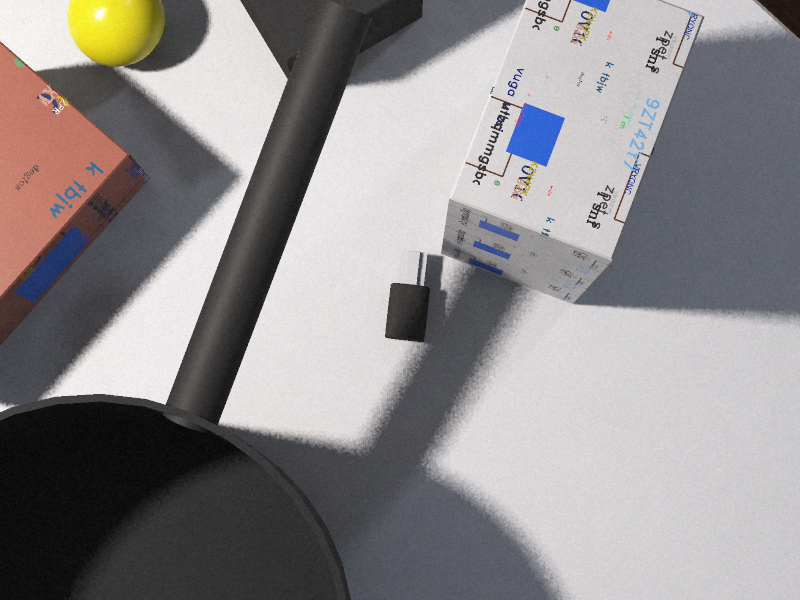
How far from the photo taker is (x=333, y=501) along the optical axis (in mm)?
860

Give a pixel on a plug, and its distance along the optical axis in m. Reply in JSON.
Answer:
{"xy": [408, 299], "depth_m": 0.856}

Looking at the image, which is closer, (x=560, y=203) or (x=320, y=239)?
(x=560, y=203)

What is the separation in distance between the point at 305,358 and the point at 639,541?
0.552ft

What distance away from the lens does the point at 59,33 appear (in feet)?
2.888

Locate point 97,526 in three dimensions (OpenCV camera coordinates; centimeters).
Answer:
(-13.3, 10.0, 85.5)

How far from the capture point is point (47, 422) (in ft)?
2.651

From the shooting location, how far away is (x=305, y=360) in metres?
0.866

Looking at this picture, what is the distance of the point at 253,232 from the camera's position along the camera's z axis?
2.434 feet

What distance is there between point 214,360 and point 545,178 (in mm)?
148

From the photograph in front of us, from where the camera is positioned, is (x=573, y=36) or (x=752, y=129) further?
(x=752, y=129)

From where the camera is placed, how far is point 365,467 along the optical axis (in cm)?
86.1

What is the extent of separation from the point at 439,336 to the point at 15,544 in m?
0.208

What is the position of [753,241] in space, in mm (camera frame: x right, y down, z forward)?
(158, -26, 870)

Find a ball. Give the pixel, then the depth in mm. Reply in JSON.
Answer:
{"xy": [116, 29], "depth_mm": 839}

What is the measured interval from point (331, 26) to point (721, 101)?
0.223 m

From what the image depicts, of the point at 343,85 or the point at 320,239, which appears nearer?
the point at 343,85

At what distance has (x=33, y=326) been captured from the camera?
86.8 centimetres

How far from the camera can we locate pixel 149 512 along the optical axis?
33.69 inches
